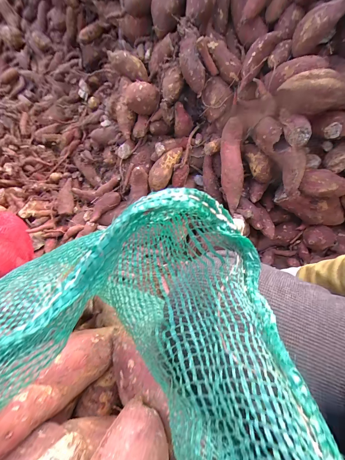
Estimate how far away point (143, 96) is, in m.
0.54
